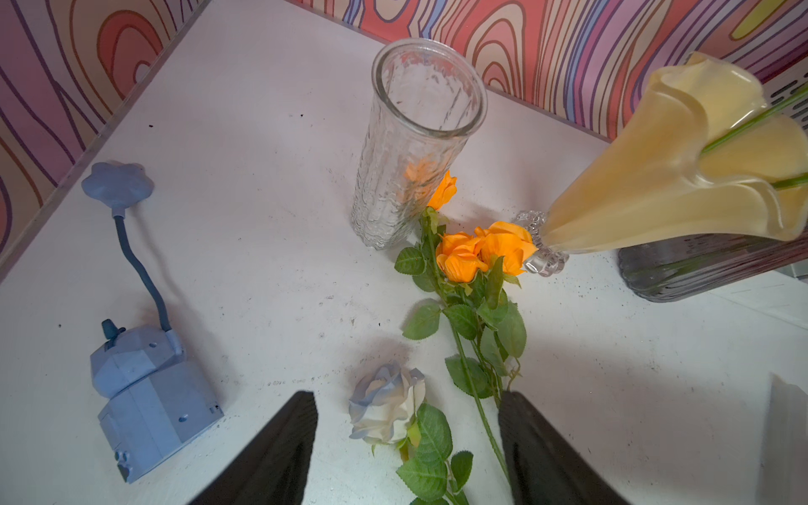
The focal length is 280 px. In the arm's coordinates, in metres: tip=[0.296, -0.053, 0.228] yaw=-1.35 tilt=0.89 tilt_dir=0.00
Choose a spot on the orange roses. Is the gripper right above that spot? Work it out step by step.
Orange roses: pixel (463, 256)
Going straight down, the gripper lands at: (349, 384)
Error right in the image ~ 0.111 m
Error up in the image ~ 0.122 m
Image right, in the arm's axes = (cos(yaw), sin(yaw)) = (cos(-1.35), sin(-1.35)) = (0.219, -0.976)
Image up, in the arm's axes = (-sin(yaw), cos(yaw)) = (0.976, 0.219)
Move = error right * image right + error up * image up = 0.111 * (0.219, -0.976) + 0.122 * (0.976, 0.219) = (0.143, -0.082) m
Goal = tip + move = (0.296, -0.053) + (0.143, -0.082) = (0.439, -0.135) m
Length of the move = sqrt(0.143**2 + (-0.082)**2) = 0.165 m
Lined up (within 0.02 m)? 0.165 >= 0.02, so no
